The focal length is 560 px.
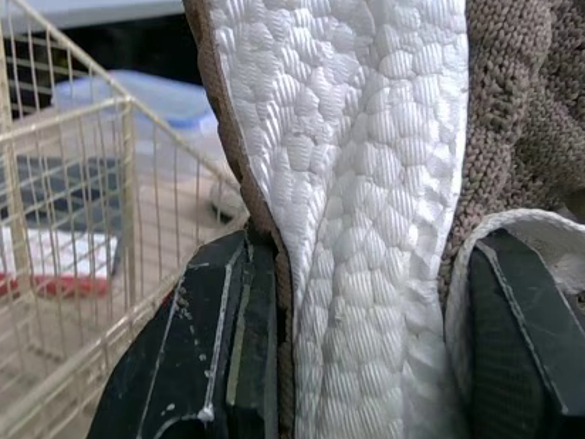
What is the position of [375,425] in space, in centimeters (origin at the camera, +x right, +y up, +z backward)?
(1.1, -2.8, -7.6)

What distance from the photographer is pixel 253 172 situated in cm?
8.4

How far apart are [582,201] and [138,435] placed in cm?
8.6

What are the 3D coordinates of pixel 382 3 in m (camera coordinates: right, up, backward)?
(0.013, 0.031, -0.080)

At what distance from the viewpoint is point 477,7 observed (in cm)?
8.2

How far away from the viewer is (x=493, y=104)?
0.274 ft

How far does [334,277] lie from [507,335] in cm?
2.4

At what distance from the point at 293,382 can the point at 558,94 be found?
0.064 metres

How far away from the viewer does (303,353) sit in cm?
8.0

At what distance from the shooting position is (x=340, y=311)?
0.078 meters

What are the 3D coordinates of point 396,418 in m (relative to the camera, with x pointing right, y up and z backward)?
(0.014, -0.027, -0.076)

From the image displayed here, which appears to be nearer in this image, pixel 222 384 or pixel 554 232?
pixel 222 384

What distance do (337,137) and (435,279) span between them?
0.082 ft

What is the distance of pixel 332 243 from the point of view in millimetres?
81

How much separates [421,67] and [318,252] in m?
0.030

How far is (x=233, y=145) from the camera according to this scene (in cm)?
8.6

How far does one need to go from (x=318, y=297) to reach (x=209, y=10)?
0.046 metres

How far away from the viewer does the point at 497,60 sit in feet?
0.273

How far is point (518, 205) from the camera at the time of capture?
0.315 feet
